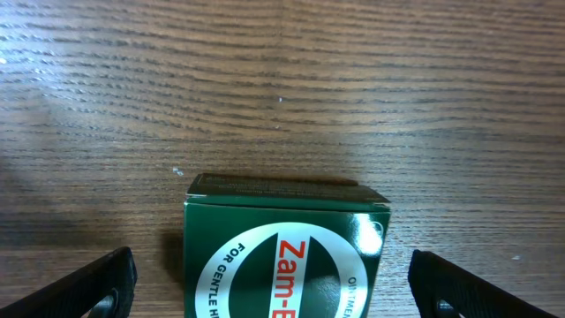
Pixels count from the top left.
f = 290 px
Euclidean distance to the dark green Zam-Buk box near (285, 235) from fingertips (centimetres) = 1.6
